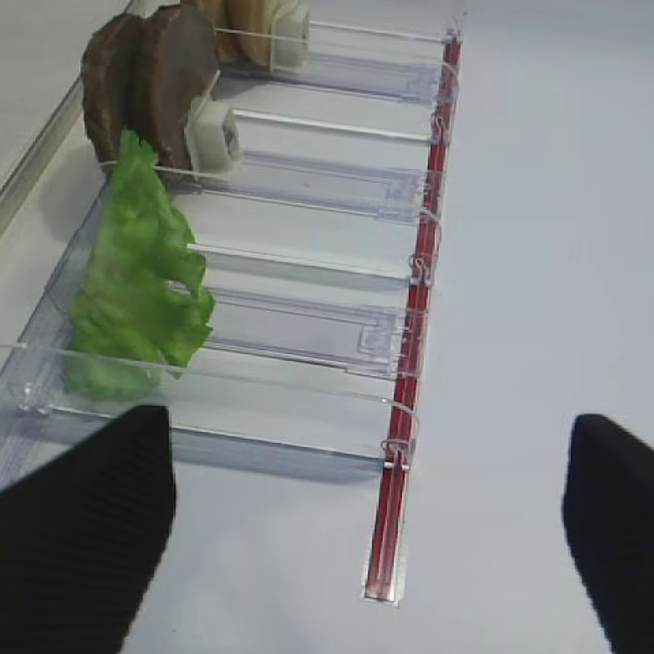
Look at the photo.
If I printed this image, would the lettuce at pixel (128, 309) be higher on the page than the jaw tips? yes
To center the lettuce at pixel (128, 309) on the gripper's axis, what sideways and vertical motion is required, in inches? left: 4.1 inches; down: 1.5 inches
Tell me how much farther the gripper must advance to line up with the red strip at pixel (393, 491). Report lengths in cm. around 13.6 centimeters
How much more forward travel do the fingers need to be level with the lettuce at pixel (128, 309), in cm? around 15.8 centimeters
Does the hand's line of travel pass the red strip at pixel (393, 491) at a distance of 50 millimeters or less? no
